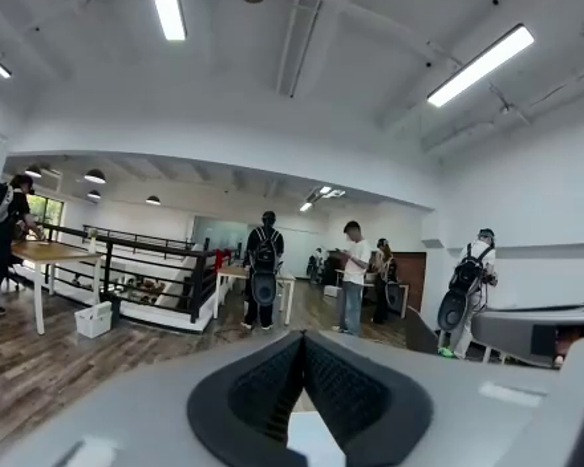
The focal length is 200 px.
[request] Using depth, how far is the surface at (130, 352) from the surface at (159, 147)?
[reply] 2.57 m.
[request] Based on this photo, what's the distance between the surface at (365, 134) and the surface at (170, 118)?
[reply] 3.06 m.
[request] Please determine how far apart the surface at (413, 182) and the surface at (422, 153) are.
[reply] 0.73 m.
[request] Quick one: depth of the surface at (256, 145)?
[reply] 2.69 m.
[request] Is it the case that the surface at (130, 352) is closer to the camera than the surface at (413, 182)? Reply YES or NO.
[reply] YES.
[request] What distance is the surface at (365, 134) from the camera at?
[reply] 3.04 m.
